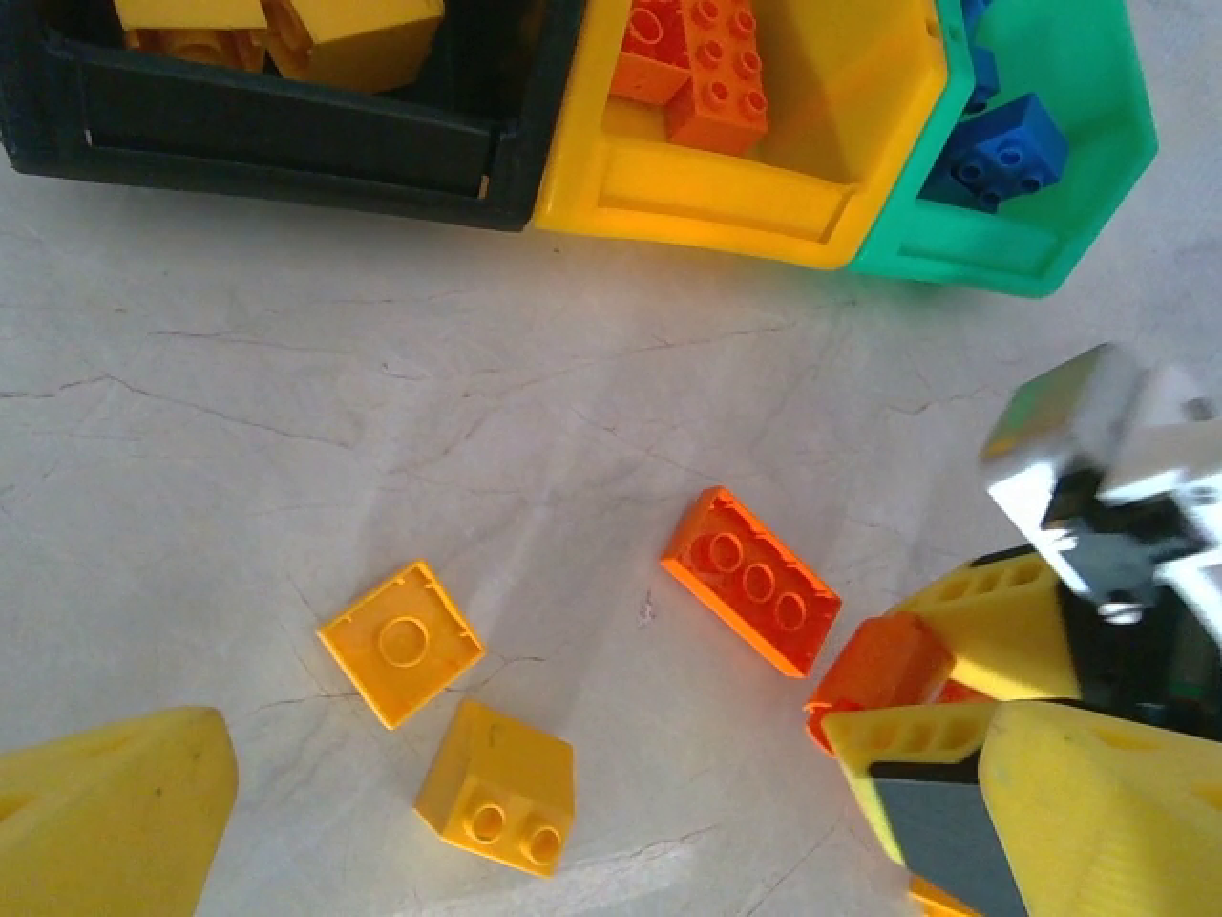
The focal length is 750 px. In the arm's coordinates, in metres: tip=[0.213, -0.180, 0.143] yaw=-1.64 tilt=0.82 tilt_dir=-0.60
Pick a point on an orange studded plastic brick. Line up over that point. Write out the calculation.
Orange studded plastic brick: pixel (401, 640)
Spot straight below the gripper: (390, 690)
Error right in the image ≈ 0.002 m
Error up in the image ≈ 0.013 m
Image right, in the arm's axes = (cos(yaw), sin(yaw)) = (cos(-1.64), sin(-1.64)) = (-0.069, -0.998)
Image up, in the arm's axes = (-sin(yaw), cos(yaw)) = (0.998, -0.069)
Move = error right × image right + error up × image up = 0.002 × (-0.069, -0.998) + 0.013 × (0.998, -0.069) = (0.013, -0.003) m
Target = tip + move = (0.213, -0.180) + (0.013, -0.003) = (0.226, -0.183) m
Distance to move = √(0.013² + (-0.003)²) = 0.013 m
Already lined up (within 0.02 m)? 0.013 < 0.02, so yes
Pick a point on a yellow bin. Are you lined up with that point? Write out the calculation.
Yellow bin: pixel (854, 67)
Spot straight below the gripper: (390, 690)
Error right in the image ≈ 0.129 m
Error up in the image ≈ 0.196 m
Image right, in the arm's axes = (cos(yaw), sin(yaw)) = (cos(-1.64), sin(-1.64)) = (-0.069, -0.998)
Image up, in the arm's axes = (-sin(yaw), cos(yaw)) = (0.998, -0.069)
Move = error right × image right + error up × image up = 0.129 × (-0.069, -0.998) + 0.196 × (0.998, -0.069) = (0.187, -0.142) m
Target = tip + move = (0.213, -0.180) + (0.187, -0.142) = (0.400, -0.322) m
Distance to move = √(0.187² + (-0.142)²) = 0.235 m
Lined up (within 0.02 m)? 0.235 ≥ 0.02, so no
